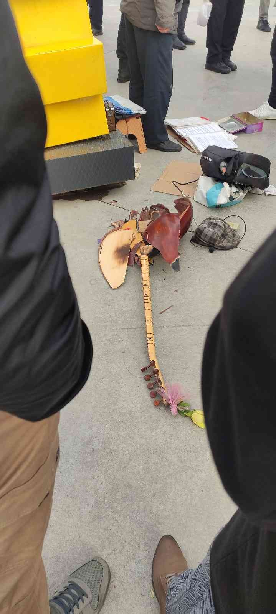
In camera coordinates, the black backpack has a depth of 9.9 feet.
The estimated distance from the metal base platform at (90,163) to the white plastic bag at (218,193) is 2.4 feet.
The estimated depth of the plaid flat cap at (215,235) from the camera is 9.0 feet.
